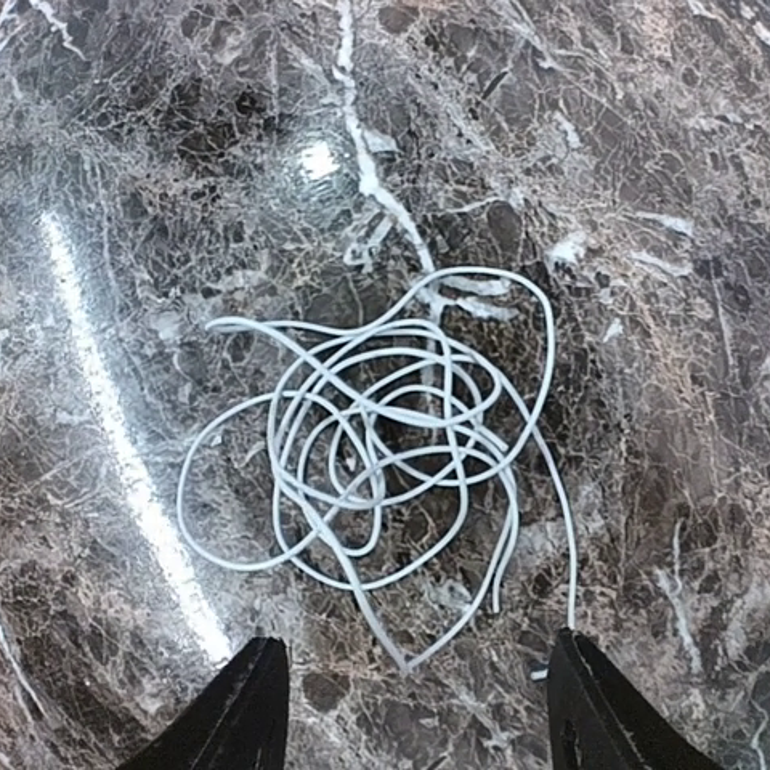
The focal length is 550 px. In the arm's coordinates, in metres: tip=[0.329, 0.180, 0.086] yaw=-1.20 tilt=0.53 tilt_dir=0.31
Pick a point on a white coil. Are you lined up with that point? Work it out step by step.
White coil: pixel (443, 364)
Spot straight below the gripper: (411, 571)
Offset right in the image ≈ 0.010 m
Offset up in the image ≈ 0.064 m
Image right, in the arm's axes = (cos(yaw), sin(yaw)) = (cos(-1.20), sin(-1.20)) = (0.362, -0.932)
Image up, in the arm's axes = (-sin(yaw), cos(yaw)) = (0.932, 0.362)
Move = offset right * image right + offset up * image up = 0.010 * (0.362, -0.932) + 0.064 * (0.932, 0.362) = (0.063, 0.014) m
Target = tip + move = (0.329, 0.180) + (0.063, 0.014) = (0.392, 0.194) m
Distance to move = sqrt(0.063^2 + 0.014^2) = 0.065 m
Lined up (within 0.02 m)? 0.065 >= 0.02, so no
